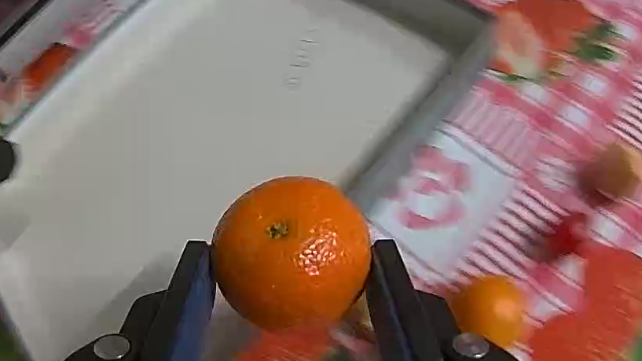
For the tangerine seen at [293, 241], the width is 37 mm.
The distance from the camera to the tangerine seen at [293, 241] comes out to 102 mm.
